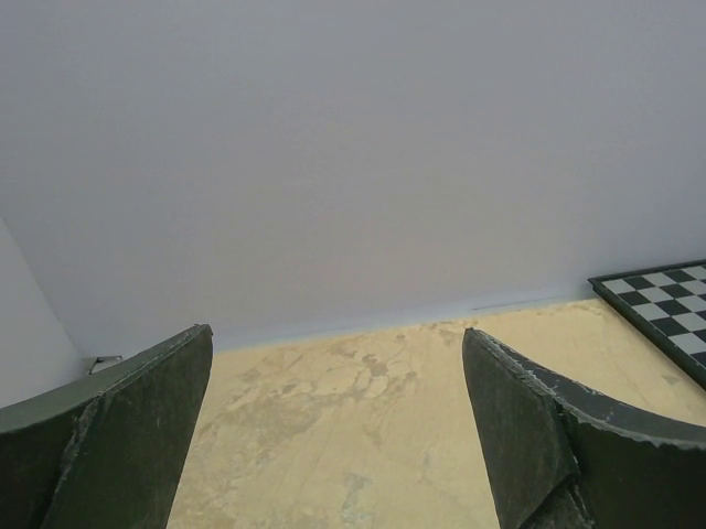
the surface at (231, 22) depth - 19.1in
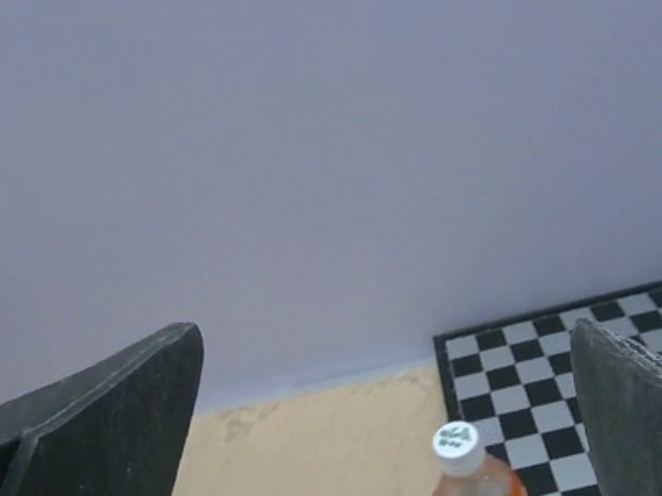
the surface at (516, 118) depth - 26.2in
